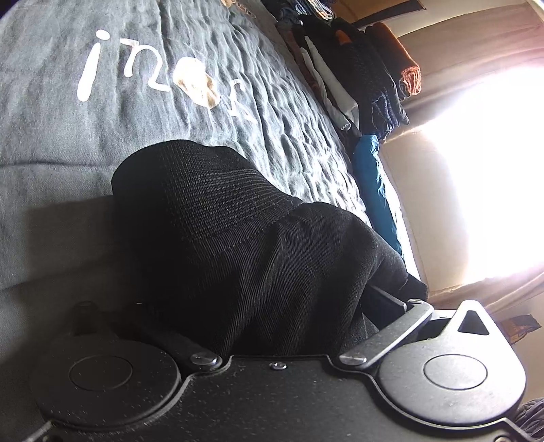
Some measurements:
I want to know how far the point at (257, 260) is from the point at (284, 45). In centimetres, please. 63.2
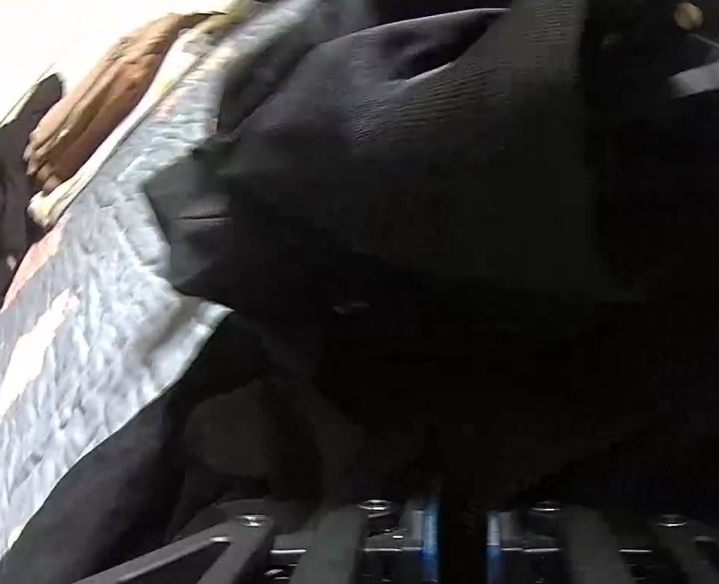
I want to know how far the point at (217, 28) is from the point at (115, 228). In centimetres, please. 87.1
